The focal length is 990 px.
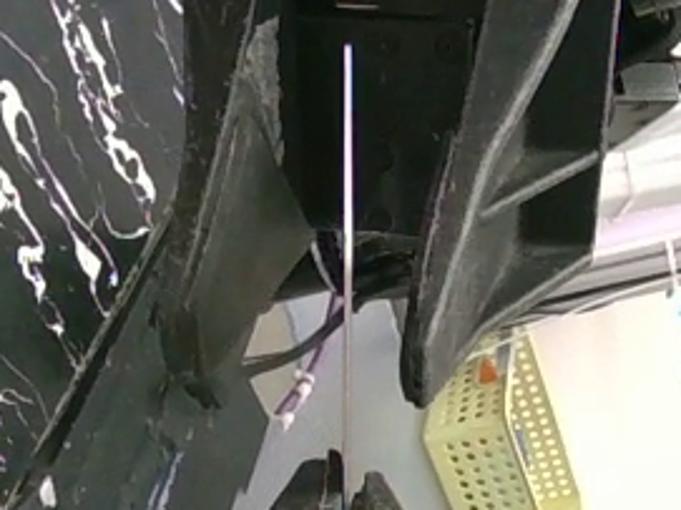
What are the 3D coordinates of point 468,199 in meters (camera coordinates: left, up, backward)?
(-0.022, 0.009, -0.168)

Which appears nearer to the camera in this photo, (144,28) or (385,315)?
(144,28)

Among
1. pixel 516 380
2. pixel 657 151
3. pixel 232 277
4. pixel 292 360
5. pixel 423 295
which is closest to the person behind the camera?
pixel 423 295

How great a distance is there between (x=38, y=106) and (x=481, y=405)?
1.781 feet

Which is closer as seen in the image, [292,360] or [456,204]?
[456,204]

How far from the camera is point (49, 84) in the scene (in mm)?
463

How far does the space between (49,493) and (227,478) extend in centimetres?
14.7

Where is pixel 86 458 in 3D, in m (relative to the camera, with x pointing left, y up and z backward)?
(0.108, -0.086, -0.413)

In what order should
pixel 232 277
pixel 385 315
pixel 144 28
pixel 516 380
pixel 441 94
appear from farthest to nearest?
pixel 516 380 > pixel 385 315 > pixel 144 28 > pixel 441 94 > pixel 232 277

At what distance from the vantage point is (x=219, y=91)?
0.184 m

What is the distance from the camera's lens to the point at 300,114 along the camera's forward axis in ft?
0.710

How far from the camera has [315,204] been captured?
227 millimetres

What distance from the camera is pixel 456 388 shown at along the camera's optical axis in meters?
0.925

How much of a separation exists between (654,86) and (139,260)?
0.877ft

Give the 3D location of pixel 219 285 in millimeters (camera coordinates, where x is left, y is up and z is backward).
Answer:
(21, -6, -177)

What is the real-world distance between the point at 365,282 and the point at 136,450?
145 millimetres

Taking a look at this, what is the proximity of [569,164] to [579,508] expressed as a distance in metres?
0.949

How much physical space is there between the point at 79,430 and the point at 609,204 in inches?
11.17

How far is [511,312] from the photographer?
19.6 cm

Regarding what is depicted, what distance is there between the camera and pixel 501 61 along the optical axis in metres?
0.175

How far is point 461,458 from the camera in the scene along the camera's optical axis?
0.872 metres

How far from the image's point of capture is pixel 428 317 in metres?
0.160

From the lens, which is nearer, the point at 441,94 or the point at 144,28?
the point at 441,94
